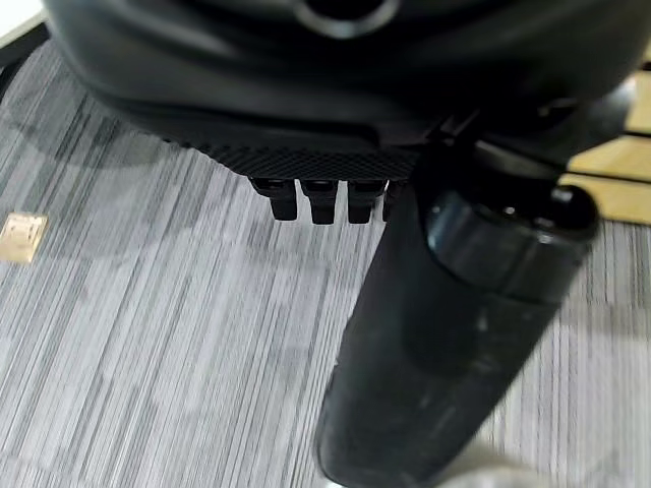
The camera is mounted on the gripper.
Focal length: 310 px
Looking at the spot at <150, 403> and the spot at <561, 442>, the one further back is the spot at <150, 403>.
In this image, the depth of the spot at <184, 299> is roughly 65.3 centimeters.
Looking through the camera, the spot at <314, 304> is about 61.7 centimeters away.
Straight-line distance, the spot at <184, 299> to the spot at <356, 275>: 36.6 centimeters.
